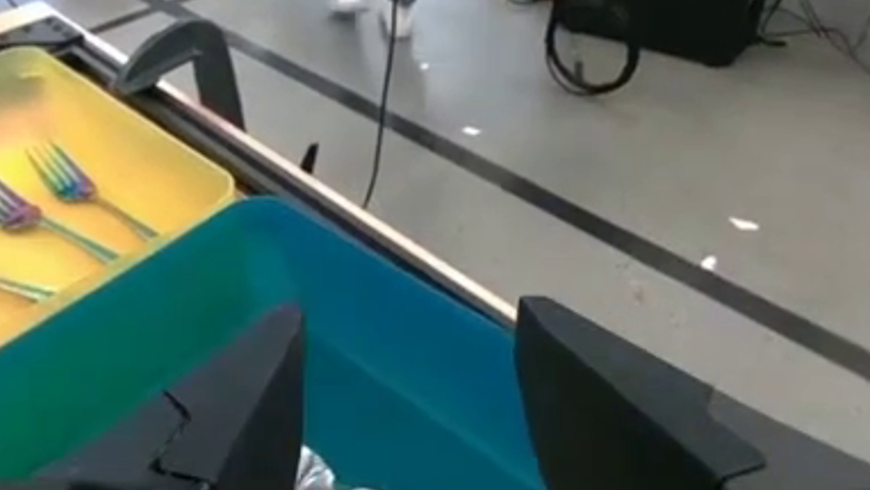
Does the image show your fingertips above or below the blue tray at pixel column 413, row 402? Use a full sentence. The fingertips appear above the blue tray at pixel column 413, row 402 in the image.
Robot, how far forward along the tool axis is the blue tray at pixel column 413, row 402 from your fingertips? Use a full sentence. Along where the gripper points, the separation between its tips and the blue tray at pixel column 413, row 402 is 6.9 in.
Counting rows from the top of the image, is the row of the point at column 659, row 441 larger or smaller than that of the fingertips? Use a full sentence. The row number is larger for the point at column 659, row 441.
